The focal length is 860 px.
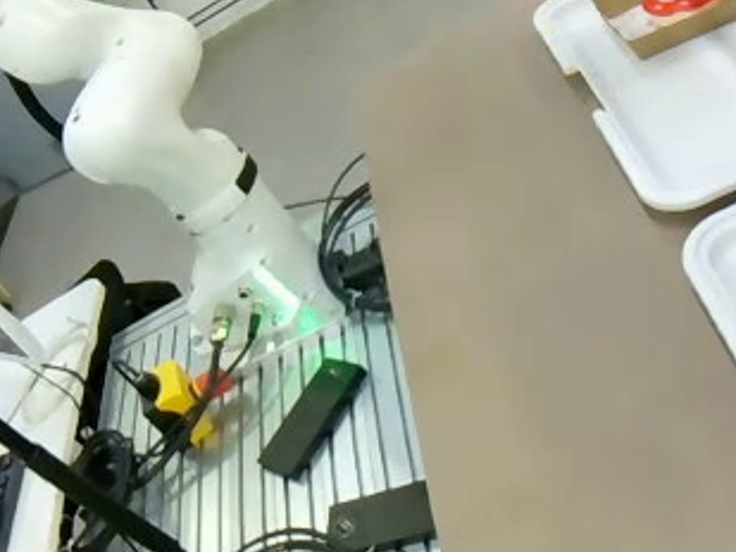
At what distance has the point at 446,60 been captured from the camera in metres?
1.082

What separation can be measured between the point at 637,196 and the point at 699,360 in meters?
0.197

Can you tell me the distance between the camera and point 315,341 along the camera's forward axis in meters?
1.050

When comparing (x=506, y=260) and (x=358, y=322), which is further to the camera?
(x=358, y=322)

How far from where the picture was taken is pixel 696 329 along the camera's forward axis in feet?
1.947

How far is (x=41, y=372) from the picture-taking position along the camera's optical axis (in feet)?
4.071

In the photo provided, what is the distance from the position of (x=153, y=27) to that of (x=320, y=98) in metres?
2.237

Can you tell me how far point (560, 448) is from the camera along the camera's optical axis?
588 mm

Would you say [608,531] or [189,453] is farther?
[189,453]

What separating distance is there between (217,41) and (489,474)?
4.024 metres

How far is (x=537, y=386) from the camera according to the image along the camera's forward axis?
639 millimetres

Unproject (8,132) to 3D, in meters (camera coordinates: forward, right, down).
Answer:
(4.454, -1.991, -0.808)

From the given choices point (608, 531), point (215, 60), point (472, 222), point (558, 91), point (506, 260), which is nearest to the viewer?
point (608, 531)

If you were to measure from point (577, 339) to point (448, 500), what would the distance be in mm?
161

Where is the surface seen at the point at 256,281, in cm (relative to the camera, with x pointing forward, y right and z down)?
(105.6, -13.8, 0.6)

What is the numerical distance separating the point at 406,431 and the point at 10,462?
0.595m

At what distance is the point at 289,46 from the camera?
371.7 centimetres

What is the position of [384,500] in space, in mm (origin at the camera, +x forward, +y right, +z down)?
(813, 13, 216)

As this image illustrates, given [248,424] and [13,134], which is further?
[13,134]

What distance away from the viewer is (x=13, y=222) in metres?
4.278

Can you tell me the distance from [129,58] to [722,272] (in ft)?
2.160

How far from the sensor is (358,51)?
3.300m

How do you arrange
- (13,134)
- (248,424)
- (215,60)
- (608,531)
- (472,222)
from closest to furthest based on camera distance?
(608,531) → (472,222) → (248,424) → (215,60) → (13,134)
